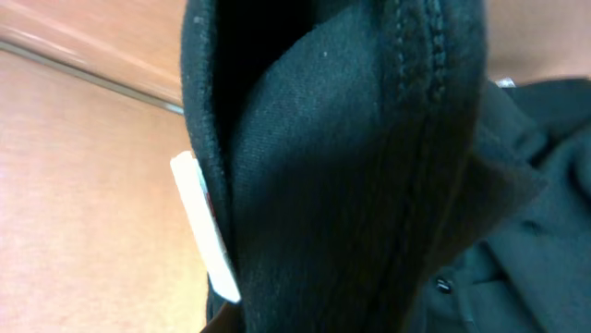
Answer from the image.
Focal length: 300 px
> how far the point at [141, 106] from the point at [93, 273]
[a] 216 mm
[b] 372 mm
a
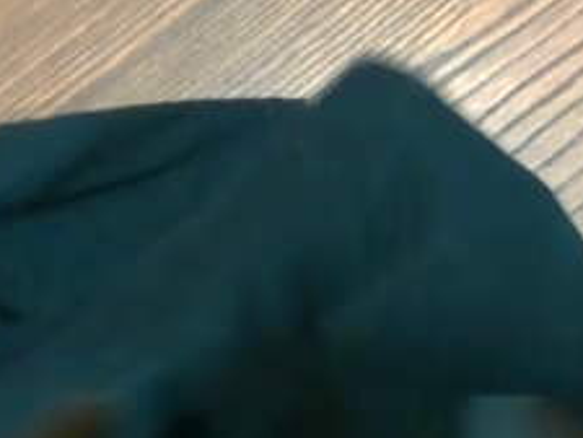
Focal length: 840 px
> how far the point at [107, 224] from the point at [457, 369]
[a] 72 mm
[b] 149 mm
b
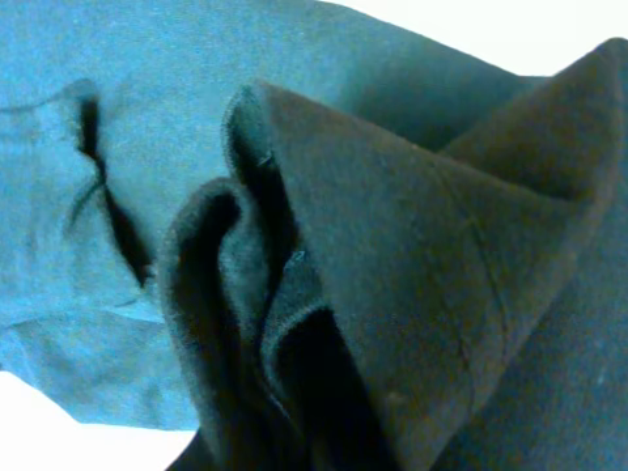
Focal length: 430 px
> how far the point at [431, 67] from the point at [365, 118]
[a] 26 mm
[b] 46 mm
a
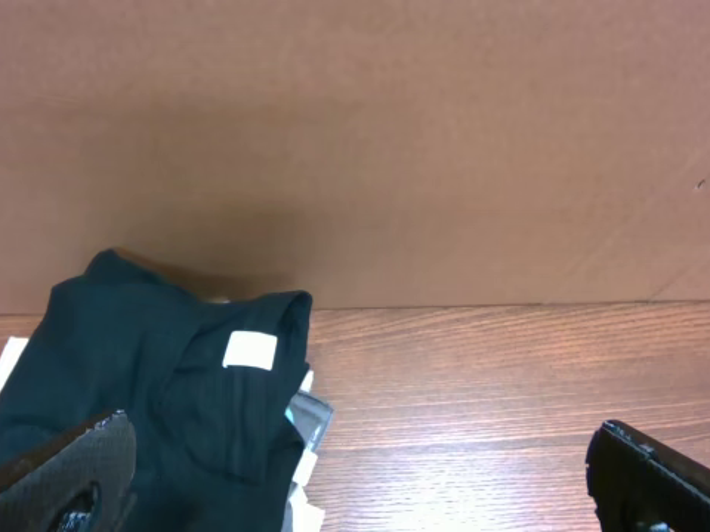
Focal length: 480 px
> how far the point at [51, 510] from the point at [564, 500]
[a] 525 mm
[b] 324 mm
a
